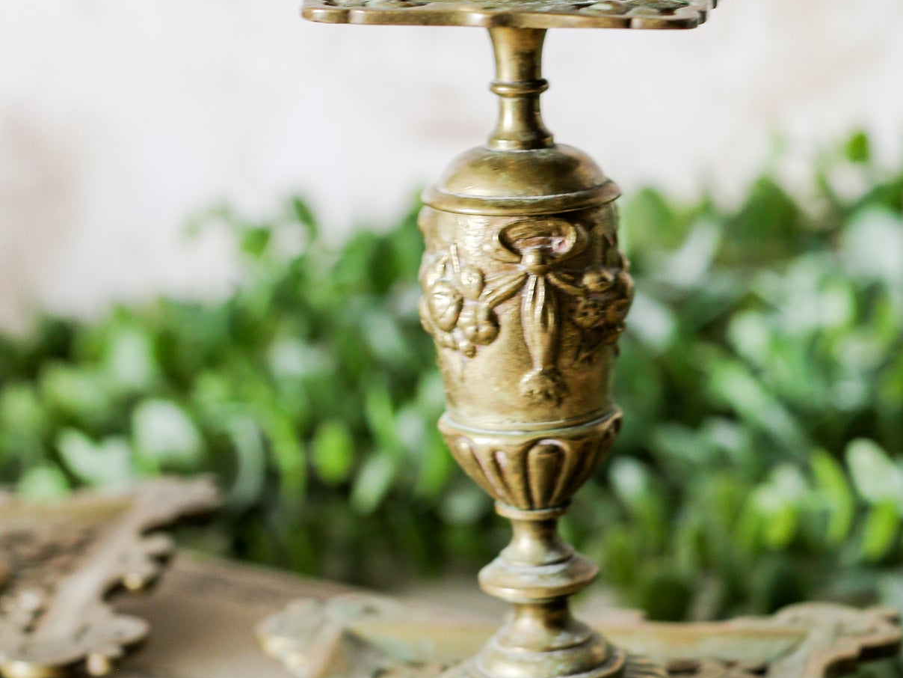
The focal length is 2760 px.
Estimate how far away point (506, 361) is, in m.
0.383
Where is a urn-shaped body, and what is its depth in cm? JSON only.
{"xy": [525, 319], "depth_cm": 37.9}
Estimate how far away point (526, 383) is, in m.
0.383
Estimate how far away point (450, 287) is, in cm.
38.1
